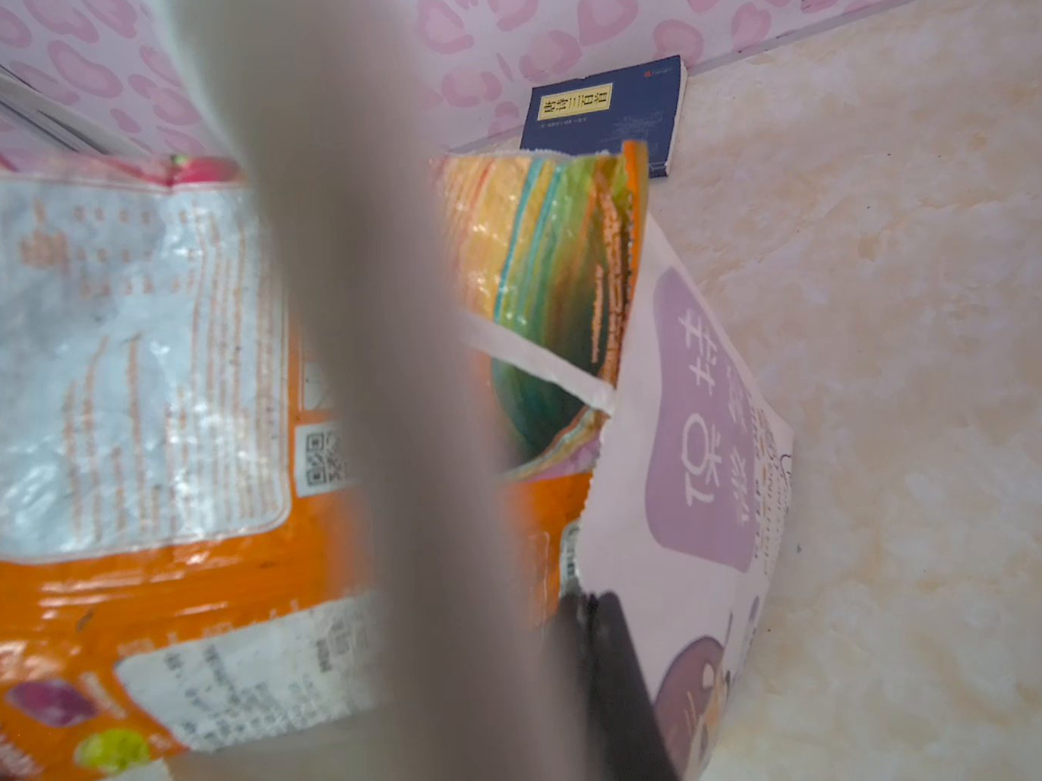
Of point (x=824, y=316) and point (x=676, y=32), point (x=824, y=316) is lower.
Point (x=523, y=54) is six centimetres above the table.
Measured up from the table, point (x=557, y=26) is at eight centimetres.
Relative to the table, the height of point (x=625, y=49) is three centimetres.
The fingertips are twenty-seven centimetres off the table.
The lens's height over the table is thirty-seven centimetres.
